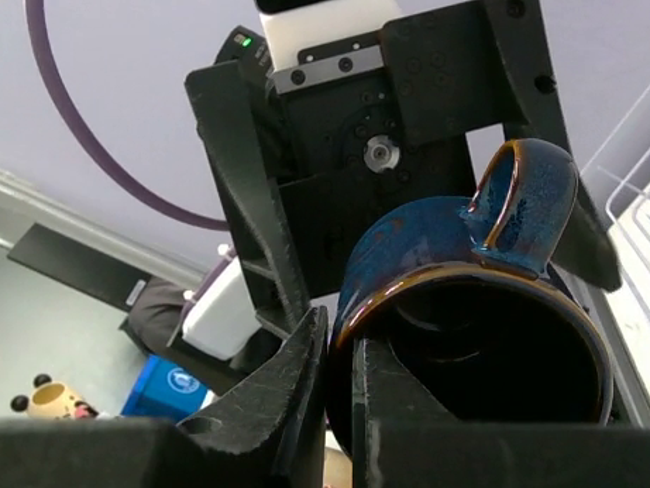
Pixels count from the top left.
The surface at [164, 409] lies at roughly 258.8 centimetres from the camera.
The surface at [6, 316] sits 289.5 centimetres from the camera.
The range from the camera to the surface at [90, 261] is 89.2 centimetres.
